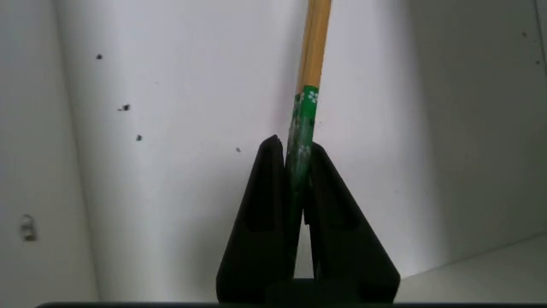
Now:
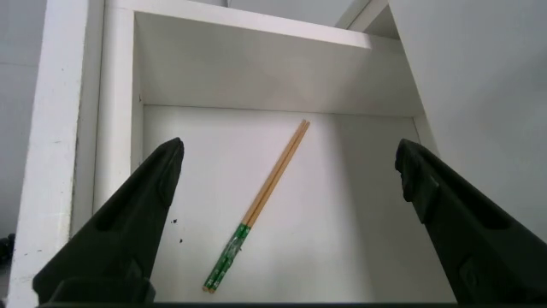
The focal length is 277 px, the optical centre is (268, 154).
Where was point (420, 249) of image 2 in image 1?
[506, 153]
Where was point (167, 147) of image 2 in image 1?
on the gripper
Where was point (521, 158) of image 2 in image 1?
out of view
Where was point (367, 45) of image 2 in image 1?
out of view
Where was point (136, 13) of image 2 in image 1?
out of view
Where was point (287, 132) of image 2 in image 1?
out of view
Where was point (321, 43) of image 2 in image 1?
out of view
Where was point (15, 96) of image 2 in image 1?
out of view
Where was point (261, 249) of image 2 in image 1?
hidden
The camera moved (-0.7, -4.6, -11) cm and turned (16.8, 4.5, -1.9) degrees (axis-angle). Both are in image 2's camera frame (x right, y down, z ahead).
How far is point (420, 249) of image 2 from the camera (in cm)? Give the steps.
In image 1: (506, 153)
Lens distortion: too large to triangulate
Estimated depth ≈ 35.5 cm
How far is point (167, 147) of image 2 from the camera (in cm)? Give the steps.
In image 1: it moves with the camera, so can't triangulate
Estimated depth ≈ 10.8 cm
